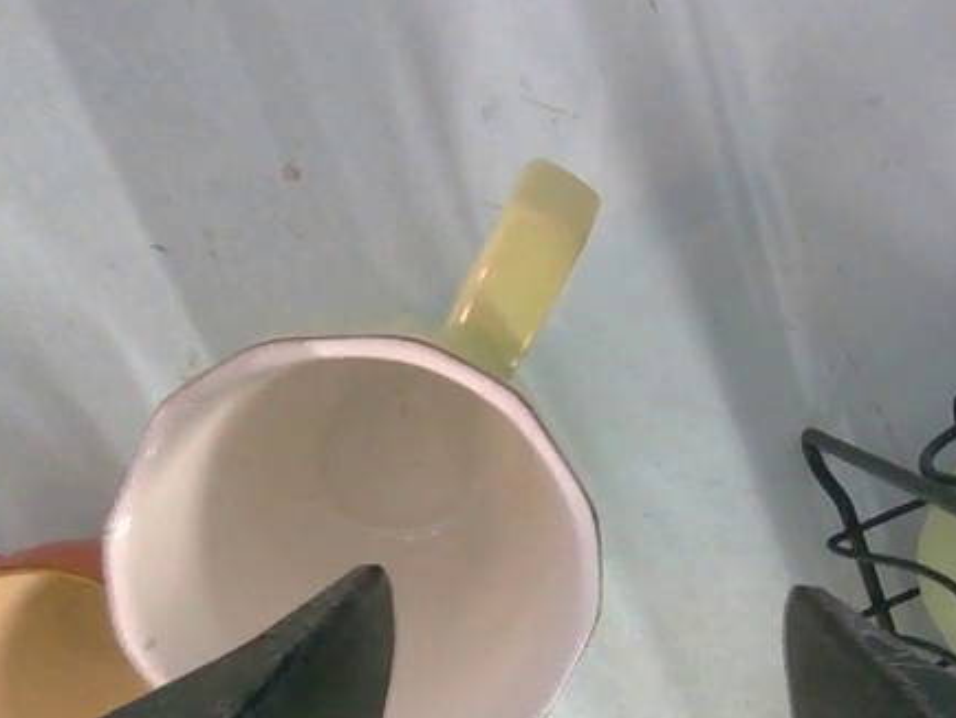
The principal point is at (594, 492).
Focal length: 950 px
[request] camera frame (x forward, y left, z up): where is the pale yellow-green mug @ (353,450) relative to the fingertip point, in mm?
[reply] (117, 66, 30)
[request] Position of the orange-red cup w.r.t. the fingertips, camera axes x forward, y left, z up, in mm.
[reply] (94, 148, -28)
